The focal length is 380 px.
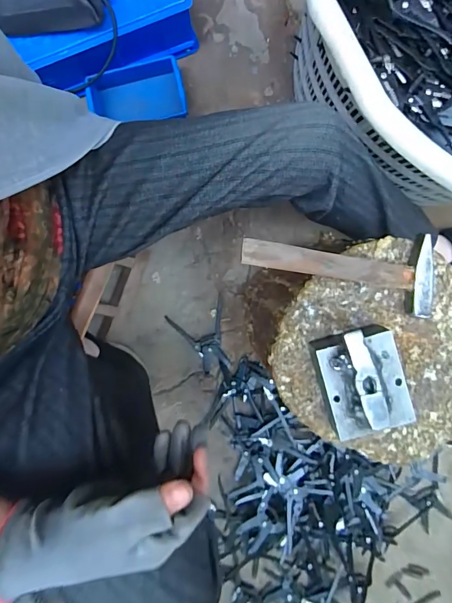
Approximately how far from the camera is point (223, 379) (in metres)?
0.76

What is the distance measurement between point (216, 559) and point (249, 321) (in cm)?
30.9

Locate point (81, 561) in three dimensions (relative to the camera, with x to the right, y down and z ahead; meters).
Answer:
(-0.102, 0.164, 0.305)

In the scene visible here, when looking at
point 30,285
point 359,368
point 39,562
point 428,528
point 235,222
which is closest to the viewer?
point 39,562

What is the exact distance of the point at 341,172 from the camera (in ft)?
1.43

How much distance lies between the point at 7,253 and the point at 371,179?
438 millimetres

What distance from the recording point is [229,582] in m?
0.81

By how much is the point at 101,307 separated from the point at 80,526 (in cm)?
45.5

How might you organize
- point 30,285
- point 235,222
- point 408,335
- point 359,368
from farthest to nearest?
point 235,222 → point 408,335 → point 359,368 → point 30,285

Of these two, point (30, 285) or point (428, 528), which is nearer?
point (30, 285)

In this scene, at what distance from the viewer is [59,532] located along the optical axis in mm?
305

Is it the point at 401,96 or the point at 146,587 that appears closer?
the point at 146,587

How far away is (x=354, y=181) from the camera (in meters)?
0.47

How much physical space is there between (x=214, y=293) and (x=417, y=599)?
632 millimetres

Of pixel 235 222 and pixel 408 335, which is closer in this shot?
pixel 408 335

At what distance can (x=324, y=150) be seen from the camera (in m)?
0.40

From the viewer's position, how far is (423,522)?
0.83 metres

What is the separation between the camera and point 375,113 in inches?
15.54

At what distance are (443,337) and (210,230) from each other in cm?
43.6

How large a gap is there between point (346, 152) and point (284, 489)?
577mm

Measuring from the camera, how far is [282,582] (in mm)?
811

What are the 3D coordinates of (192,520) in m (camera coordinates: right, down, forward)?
(-0.028, 0.146, 0.325)

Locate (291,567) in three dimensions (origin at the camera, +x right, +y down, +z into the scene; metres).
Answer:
(0.104, 0.421, 0.801)
